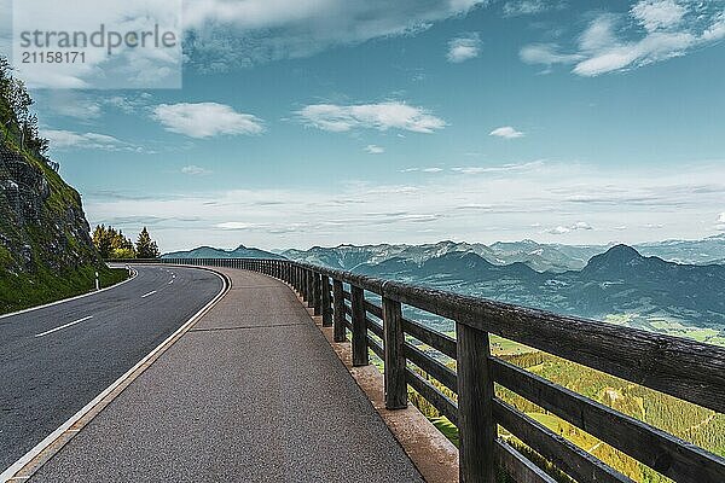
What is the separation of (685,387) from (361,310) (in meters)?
6.76

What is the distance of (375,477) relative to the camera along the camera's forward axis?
477 centimetres

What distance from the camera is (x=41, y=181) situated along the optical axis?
41094mm

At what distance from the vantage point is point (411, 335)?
20.4 feet

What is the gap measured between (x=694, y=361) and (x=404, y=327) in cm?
443

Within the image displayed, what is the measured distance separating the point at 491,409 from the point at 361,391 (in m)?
3.79

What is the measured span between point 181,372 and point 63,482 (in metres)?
4.32

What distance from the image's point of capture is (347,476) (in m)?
4.79

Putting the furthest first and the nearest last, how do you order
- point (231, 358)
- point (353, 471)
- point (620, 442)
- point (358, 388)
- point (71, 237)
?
1. point (71, 237)
2. point (231, 358)
3. point (358, 388)
4. point (353, 471)
5. point (620, 442)

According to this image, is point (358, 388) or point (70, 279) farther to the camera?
point (70, 279)

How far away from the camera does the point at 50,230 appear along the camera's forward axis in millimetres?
37156

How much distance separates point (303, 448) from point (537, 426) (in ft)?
8.62

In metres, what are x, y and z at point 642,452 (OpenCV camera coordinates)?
(1.09, 0.82, 2.43)

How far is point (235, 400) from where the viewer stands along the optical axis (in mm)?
7312

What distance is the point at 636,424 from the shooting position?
2498 mm

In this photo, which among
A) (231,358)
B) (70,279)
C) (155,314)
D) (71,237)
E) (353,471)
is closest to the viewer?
(353,471)

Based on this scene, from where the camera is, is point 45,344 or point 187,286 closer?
point 45,344

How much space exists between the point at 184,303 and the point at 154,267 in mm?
53746

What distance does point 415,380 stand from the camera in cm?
624

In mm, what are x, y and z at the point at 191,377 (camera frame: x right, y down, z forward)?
(-2391, 1901, 8742)

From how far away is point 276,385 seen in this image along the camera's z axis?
317 inches

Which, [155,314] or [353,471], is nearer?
[353,471]

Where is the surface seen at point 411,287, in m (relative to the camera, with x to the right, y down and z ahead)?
(0.44, 0.42, 5.67)
